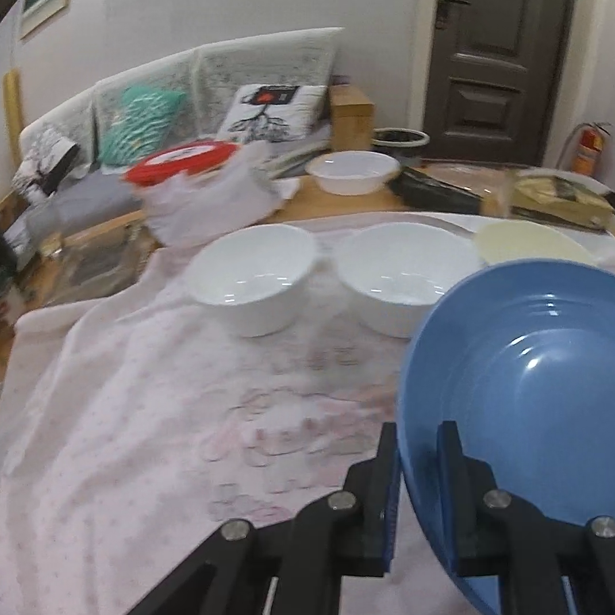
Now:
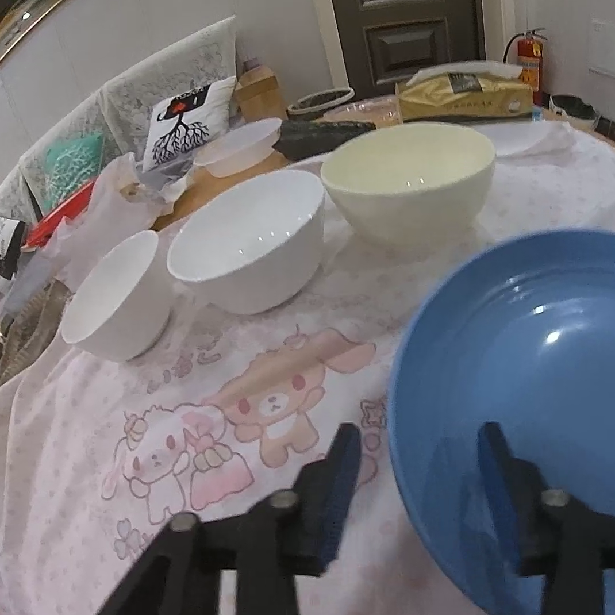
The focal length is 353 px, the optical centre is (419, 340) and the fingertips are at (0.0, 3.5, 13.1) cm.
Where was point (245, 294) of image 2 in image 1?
[395, 319]
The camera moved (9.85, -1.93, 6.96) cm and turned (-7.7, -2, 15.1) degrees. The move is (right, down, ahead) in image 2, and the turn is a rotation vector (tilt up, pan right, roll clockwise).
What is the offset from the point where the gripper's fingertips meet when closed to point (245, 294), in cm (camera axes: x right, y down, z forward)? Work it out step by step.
Match in image 1: (395, 319)
Lens distortion: too large to triangulate
Estimated depth ≈ 19.3 cm
Right of the camera ≈ -10.6 cm
Down from the camera ≈ -2.7 cm
From the fingertips = (right, down, depth) − fingertips = (-10.6, -2.7, 19.3) − (0.0, 3.5, 13.1) = (-10.6, -6.2, 6.2) cm
Between the fingers? no
